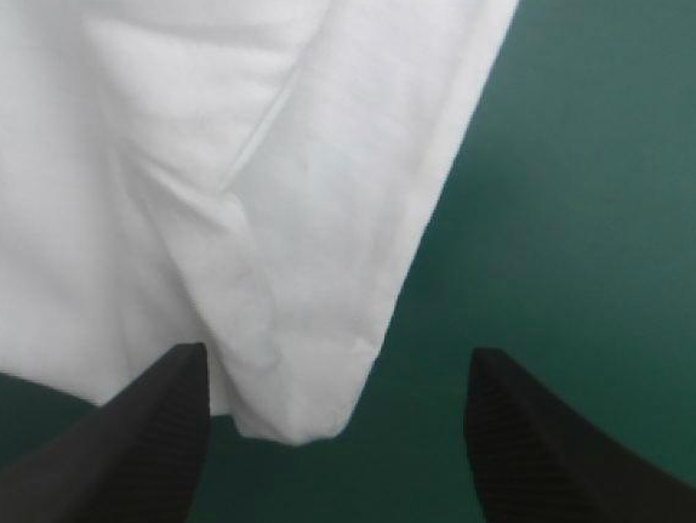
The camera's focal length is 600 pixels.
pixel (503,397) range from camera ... 10.1 cm
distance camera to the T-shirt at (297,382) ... 15.7 cm
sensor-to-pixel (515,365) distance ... 11.1 cm
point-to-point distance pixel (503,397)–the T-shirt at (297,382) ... 6.9 cm
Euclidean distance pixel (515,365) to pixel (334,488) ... 8.9 cm
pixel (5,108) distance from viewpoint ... 13.7 cm
